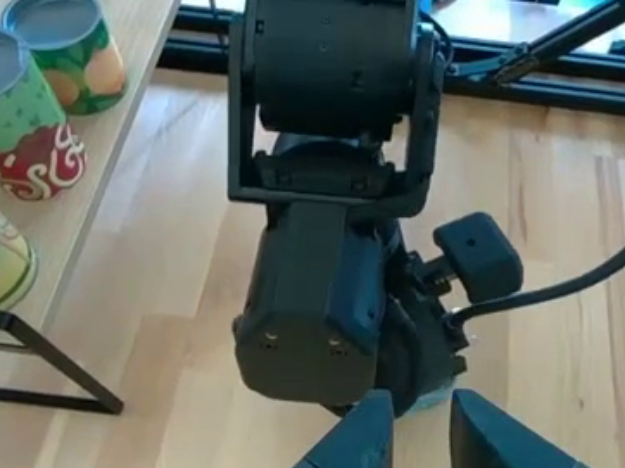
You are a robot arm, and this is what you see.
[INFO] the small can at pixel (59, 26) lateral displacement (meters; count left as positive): 0.22
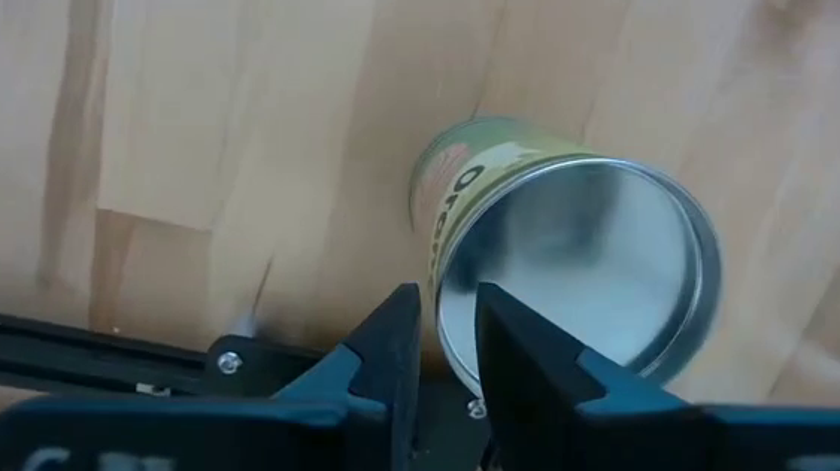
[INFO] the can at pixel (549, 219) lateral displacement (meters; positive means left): -0.03
